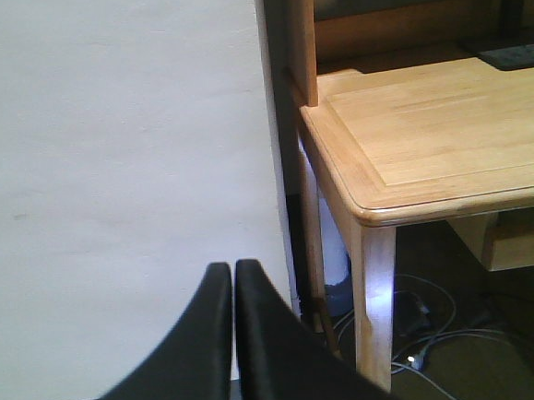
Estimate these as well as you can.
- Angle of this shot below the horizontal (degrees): 34 degrees
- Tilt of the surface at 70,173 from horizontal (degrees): 90 degrees
